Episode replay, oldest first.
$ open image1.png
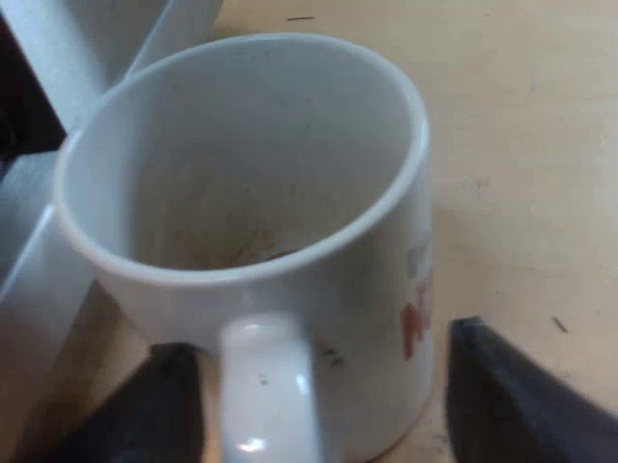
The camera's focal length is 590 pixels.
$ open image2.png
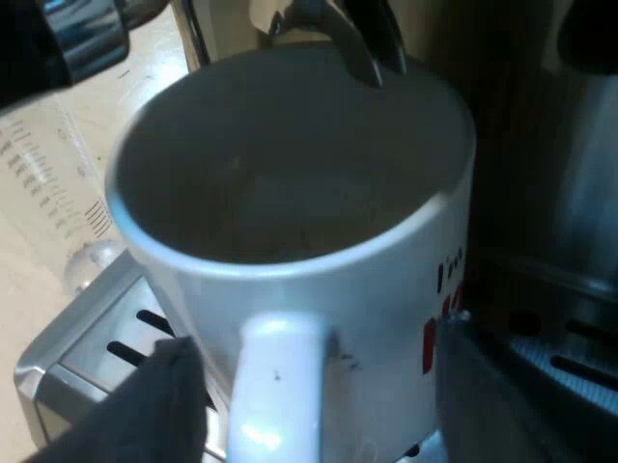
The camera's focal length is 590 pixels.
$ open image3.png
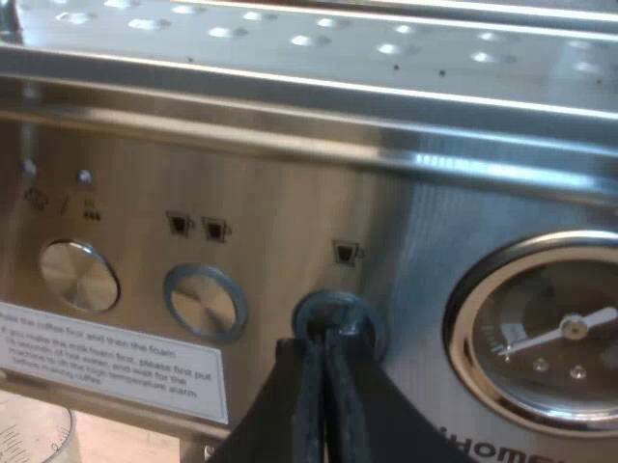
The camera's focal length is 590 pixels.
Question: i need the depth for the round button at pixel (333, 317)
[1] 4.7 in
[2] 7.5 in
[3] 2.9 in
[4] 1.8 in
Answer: 1

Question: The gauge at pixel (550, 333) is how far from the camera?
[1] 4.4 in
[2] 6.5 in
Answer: 1

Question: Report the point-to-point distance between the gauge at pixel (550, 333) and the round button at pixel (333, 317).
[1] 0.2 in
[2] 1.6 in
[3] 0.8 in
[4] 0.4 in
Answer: 2

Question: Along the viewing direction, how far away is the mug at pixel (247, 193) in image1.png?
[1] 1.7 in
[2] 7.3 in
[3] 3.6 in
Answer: 2

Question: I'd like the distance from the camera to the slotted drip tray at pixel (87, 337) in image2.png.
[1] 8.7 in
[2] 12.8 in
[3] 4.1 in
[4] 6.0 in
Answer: 1

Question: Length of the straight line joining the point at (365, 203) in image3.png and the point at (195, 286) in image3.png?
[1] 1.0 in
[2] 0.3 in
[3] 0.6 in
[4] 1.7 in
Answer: 4

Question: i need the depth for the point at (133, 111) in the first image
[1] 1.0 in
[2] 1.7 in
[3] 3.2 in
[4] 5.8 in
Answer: 4

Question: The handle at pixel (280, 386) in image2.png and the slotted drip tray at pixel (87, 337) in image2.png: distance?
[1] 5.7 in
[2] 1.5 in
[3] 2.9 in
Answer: 1

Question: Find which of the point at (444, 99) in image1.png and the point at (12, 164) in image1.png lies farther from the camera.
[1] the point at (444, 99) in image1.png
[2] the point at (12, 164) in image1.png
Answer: 1

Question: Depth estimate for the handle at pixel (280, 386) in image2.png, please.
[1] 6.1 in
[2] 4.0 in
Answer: 2

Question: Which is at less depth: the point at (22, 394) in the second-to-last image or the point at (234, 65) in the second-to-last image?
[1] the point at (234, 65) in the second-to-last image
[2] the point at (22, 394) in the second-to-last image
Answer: 1

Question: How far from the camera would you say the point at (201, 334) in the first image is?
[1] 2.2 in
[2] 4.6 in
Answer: 2

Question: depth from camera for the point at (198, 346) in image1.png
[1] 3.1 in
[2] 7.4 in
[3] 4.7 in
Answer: 3

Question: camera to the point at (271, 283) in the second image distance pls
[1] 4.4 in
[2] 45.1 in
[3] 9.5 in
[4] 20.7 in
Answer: 1

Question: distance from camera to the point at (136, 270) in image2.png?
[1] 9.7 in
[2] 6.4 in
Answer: 1

